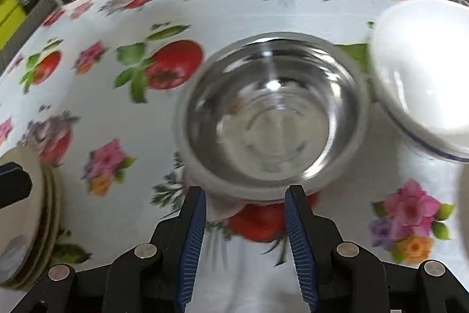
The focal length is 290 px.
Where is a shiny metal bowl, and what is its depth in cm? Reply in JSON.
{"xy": [272, 113], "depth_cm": 22.6}
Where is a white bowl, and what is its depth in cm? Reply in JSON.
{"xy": [453, 79], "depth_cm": 15.7}
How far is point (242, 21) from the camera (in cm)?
29.7
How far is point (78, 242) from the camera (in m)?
0.21
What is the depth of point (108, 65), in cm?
32.1
